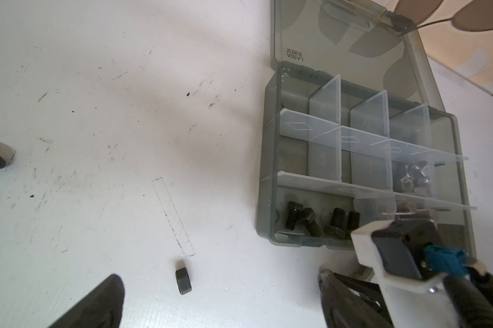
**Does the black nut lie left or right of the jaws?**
left

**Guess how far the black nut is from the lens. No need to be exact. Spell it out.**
twenty centimetres

